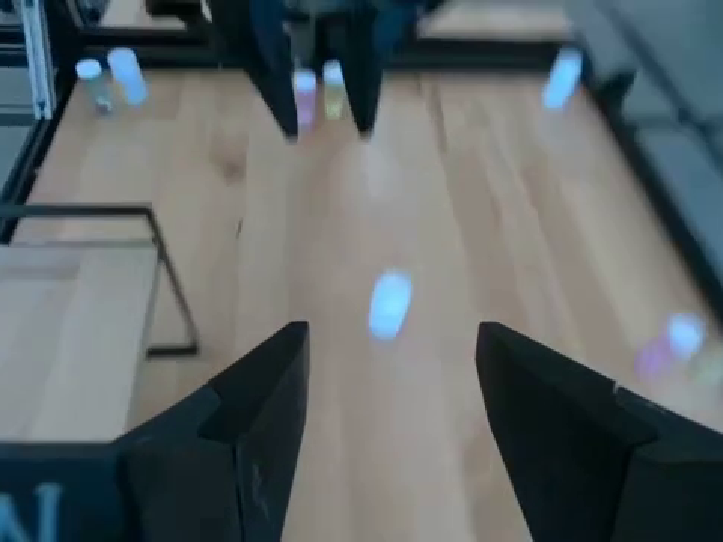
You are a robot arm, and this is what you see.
The distance between the camera and the spot at (x=461, y=319) comes out to 477 mm.
The range from the camera to the spot at (x=369, y=291) is 486 mm.
The z-distance from the camera to the spot at (x=395, y=363) is 444 mm.
